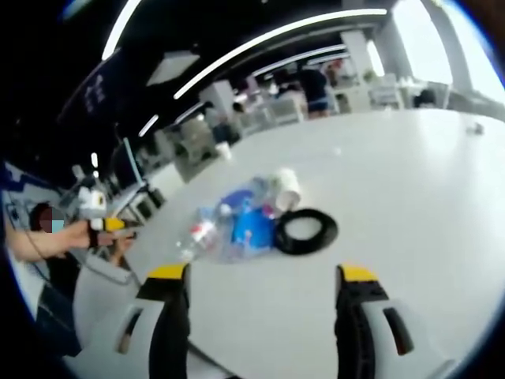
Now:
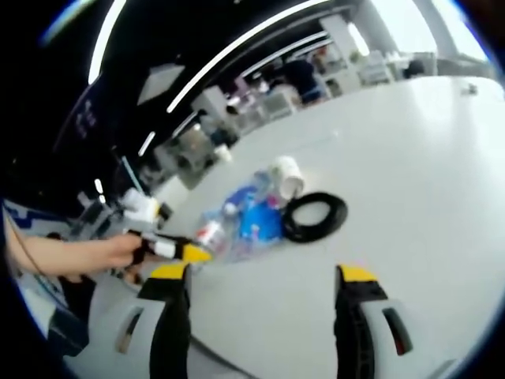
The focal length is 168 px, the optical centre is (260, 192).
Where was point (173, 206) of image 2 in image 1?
[166, 194]
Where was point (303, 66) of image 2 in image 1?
[315, 76]
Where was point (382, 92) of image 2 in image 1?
[389, 117]
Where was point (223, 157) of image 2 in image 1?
[223, 155]
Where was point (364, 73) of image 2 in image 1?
[375, 93]
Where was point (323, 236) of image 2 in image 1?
[312, 251]
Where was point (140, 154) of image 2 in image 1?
[140, 135]
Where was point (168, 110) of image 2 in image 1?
[175, 97]
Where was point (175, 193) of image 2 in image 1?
[170, 182]
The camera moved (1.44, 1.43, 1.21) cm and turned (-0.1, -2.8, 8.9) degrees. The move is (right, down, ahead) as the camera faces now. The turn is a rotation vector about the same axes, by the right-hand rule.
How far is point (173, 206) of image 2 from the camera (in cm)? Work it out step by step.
Match in image 1: (166, 194)
Lens distortion: too large to triangulate
Depth ≈ 200.1 cm
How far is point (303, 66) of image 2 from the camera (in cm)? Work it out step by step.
Match in image 1: (315, 76)
Lens distortion: too large to triangulate
Depth ≈ 193.4 cm
